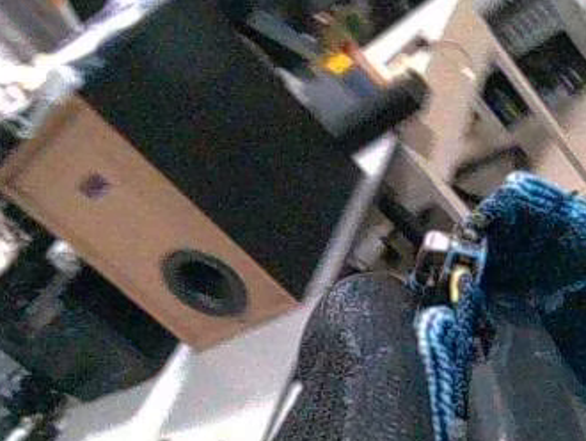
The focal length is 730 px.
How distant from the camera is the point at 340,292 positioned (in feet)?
0.279

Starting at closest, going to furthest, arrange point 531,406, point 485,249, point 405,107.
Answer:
1. point 531,406
2. point 485,249
3. point 405,107

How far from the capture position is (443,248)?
0.279 ft

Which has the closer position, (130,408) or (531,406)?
(531,406)

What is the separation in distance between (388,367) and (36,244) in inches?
44.04

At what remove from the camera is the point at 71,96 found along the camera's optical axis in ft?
2.519

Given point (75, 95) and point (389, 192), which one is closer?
point (75, 95)

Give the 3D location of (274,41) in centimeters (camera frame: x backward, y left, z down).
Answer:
(-111.8, 2.8, -27.2)

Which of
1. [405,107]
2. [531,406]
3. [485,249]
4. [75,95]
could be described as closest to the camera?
[531,406]

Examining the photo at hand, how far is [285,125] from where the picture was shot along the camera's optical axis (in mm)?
931

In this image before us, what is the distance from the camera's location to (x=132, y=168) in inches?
31.72

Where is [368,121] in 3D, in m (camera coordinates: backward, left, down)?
(-1.054, -0.111, -0.144)

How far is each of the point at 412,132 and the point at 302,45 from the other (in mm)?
225

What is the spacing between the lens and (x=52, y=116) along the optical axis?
31.26 inches

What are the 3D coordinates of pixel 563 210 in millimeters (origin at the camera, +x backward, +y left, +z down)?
(-84, -33, -1)

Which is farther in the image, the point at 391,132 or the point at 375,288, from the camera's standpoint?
the point at 391,132

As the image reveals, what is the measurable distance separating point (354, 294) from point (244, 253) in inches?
29.12

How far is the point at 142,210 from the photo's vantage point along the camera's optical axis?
84.3 cm

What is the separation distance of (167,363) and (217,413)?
23.3cm

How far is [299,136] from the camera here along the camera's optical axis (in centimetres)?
94.1

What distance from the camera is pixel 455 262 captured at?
0.278 feet

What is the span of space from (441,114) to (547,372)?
1124 millimetres

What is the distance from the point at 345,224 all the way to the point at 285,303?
5.67 inches
